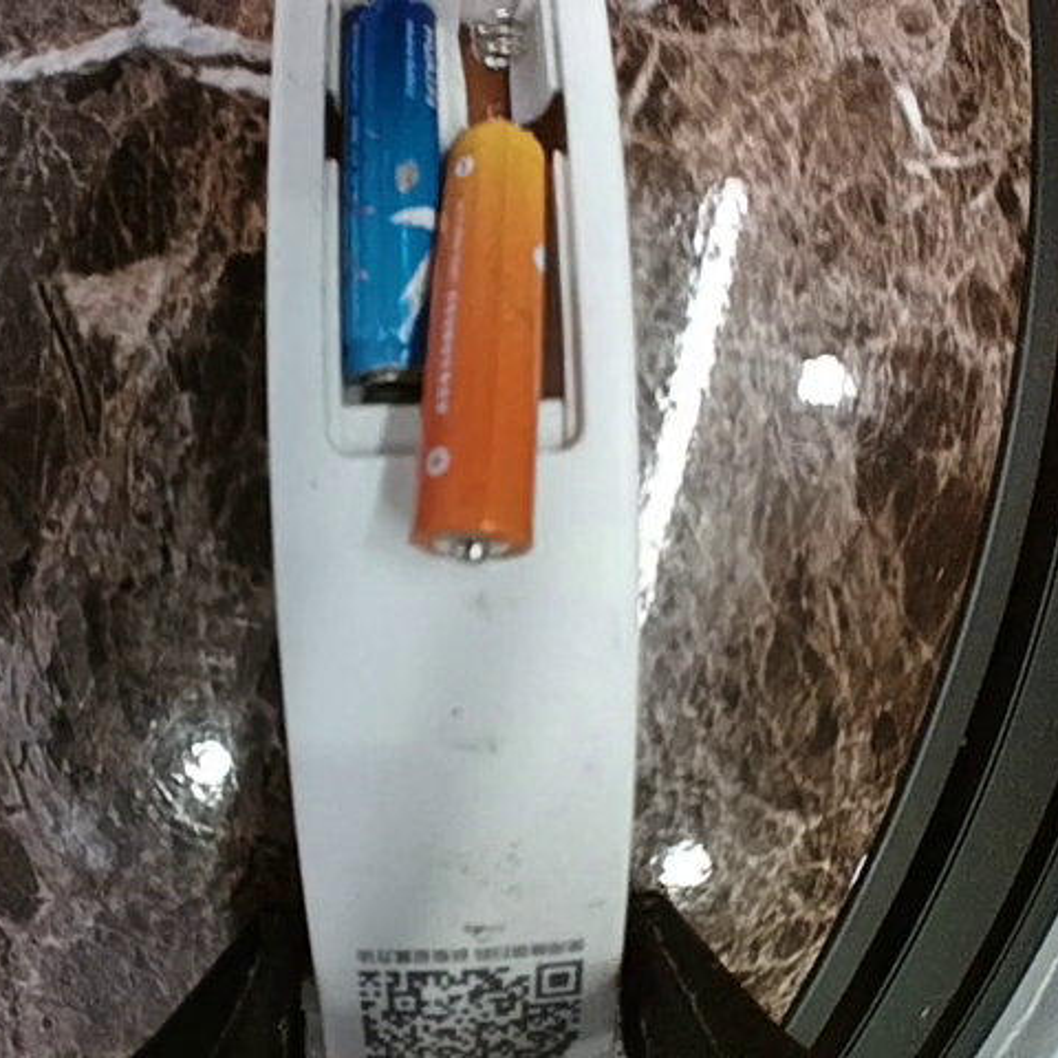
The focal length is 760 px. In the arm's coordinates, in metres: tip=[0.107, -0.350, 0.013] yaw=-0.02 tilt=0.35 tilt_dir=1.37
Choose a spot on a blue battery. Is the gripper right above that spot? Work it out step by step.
Blue battery: at (389, 34)
Spot straight below the gripper: (464, 933)
Offset right in the picture: about -0.008 m
Offset up in the picture: about 0.107 m
Picture right, in the arm's axes = (cos(yaw), sin(yaw)) = (cos(-0.02), sin(-0.02)) = (1.000, -0.020)
Picture up, in the arm's axes = (-sin(yaw), cos(yaw)) = (0.020, 1.000)
Move = offset right * picture right + offset up * picture up = -0.008 * (1.000, -0.020) + 0.107 * (0.020, 1.000) = (-0.006, 0.107) m
Target = tip + move = (0.107, -0.350) + (-0.006, 0.107) = (0.101, -0.243) m
Length of the move = sqrt((-0.006)^2 + 0.107^2) = 0.107 m
Lined up (within 0.02 m)? 0.107 >= 0.02, so no
